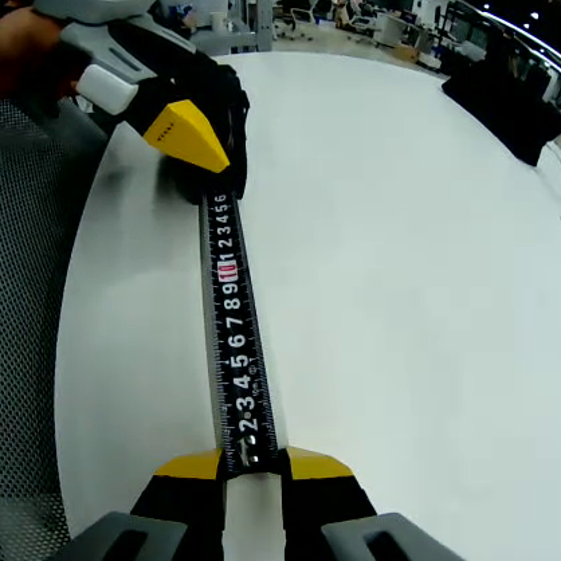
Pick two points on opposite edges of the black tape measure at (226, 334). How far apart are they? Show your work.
Actual size ≈ 2.3 cm
Edges: (210, 337), (257, 330)
Size in pixels = √((257 - 210)² + (337 - 330)²) = 48 px
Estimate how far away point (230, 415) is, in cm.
12.3
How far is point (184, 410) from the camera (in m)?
0.136
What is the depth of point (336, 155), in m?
0.209
